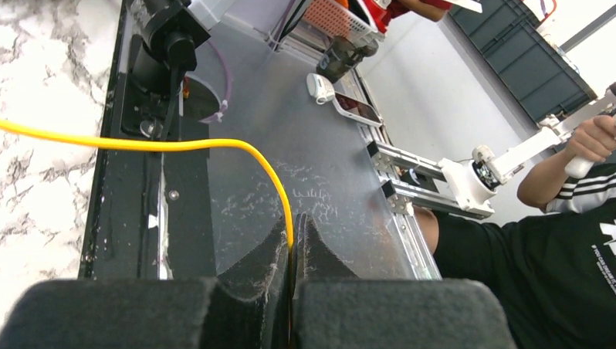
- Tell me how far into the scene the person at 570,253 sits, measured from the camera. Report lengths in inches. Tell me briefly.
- From the lens, the person at 570,253 is about 31.6in away.
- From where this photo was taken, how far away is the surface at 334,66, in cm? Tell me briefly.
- The surface at 334,66 lies at roughly 78.9cm from the camera.
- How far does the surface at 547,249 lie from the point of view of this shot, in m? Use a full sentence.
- The surface at 547,249 has a depth from the camera of 0.854m.
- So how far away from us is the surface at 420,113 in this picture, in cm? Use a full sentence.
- The camera sees the surface at 420,113 at a depth of 251.9cm.
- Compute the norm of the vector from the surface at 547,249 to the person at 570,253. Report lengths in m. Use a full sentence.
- In the real scene, the surface at 547,249 and the person at 570,253 are separated by 0.055m, point to point.
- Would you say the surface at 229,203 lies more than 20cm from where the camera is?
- Yes
